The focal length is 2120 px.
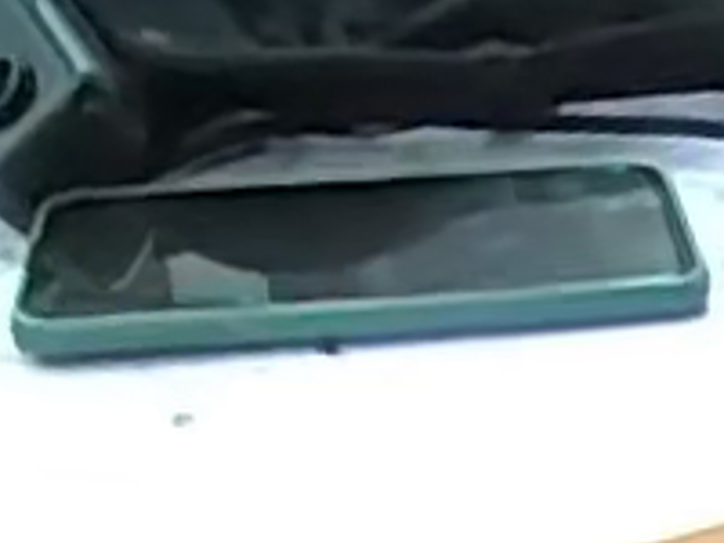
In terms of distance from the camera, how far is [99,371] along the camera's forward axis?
48.3 centimetres

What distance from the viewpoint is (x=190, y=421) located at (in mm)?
464

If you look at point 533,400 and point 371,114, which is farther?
point 371,114

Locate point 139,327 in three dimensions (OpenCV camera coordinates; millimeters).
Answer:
(-50, 13, 484)

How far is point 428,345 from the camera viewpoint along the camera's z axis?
1.580ft

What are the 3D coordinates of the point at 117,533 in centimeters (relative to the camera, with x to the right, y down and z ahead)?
(-5.3, 5.7, 46.6)

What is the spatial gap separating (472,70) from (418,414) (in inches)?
4.70

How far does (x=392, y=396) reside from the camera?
48.0 cm

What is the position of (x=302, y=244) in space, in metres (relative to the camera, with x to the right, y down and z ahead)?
(-0.015, -0.007, 0.548)

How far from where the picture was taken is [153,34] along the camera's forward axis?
0.574 m

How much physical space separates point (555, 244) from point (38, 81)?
0.461ft

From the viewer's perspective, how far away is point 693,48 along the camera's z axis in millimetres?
581

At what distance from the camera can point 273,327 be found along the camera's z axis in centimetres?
48.4

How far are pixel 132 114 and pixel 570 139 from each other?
0.117 metres

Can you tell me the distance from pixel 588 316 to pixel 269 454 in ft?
0.261

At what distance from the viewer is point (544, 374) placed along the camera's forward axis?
1.583 feet

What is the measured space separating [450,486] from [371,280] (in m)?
0.071

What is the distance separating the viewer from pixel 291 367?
48.1 cm

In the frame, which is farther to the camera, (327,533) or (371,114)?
(371,114)

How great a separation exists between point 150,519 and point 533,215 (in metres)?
0.123
